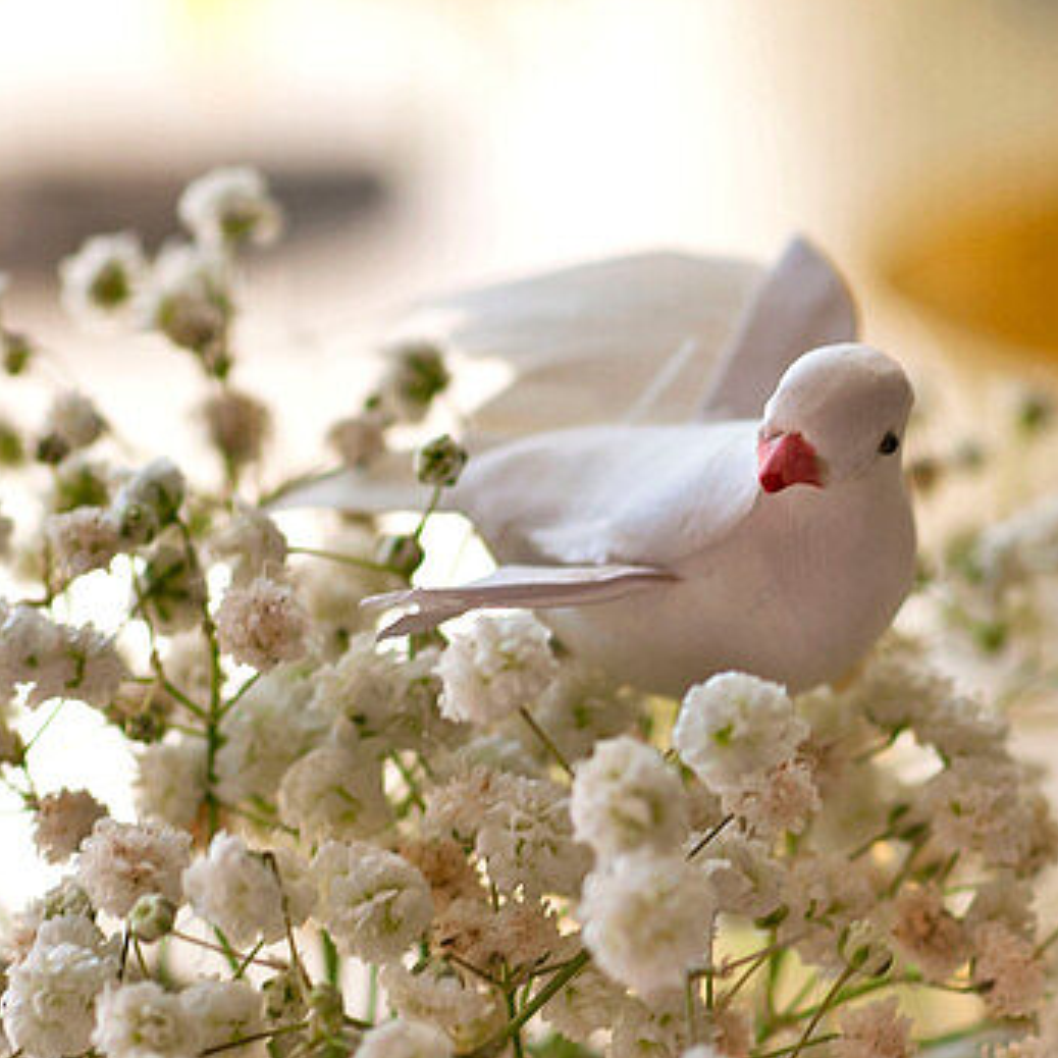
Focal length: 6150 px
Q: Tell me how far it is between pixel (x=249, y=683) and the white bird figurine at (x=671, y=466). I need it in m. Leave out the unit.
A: 0.030
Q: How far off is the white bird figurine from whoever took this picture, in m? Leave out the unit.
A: 0.394
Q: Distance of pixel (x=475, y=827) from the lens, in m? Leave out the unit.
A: 0.385
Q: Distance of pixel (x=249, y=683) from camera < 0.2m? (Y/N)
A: N.
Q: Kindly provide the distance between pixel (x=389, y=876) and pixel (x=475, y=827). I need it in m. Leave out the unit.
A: 0.008
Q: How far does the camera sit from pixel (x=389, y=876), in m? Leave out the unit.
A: 0.379
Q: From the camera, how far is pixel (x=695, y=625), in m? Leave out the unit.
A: 0.396
